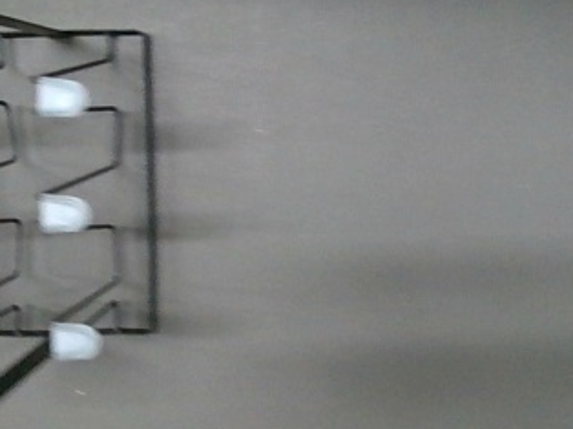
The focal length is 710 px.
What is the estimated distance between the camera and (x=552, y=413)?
53.9 centimetres

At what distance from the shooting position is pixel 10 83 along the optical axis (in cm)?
53.0

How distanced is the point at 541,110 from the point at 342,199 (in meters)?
0.159

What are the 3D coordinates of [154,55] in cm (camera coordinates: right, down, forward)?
(-9.6, -11.5, 52.2)

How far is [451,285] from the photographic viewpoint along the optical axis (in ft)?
1.741

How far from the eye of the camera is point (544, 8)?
50.4 centimetres

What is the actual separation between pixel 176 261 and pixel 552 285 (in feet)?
0.935

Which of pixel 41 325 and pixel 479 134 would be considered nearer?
pixel 479 134

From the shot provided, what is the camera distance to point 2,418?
561mm

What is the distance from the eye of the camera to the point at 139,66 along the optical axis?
1.717 ft

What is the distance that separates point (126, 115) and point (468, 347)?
311mm

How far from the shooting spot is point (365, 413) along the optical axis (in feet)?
1.790

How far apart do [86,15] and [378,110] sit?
22.3 cm

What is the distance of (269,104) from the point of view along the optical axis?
522 millimetres

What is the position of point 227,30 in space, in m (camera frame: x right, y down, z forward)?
(-0.042, -0.133, 0.517)

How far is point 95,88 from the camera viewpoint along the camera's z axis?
20.75 inches

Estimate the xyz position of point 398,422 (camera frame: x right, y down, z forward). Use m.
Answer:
(0.088, 0.163, 0.545)

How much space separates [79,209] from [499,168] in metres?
0.301

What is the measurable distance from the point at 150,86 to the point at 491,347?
12.72 inches
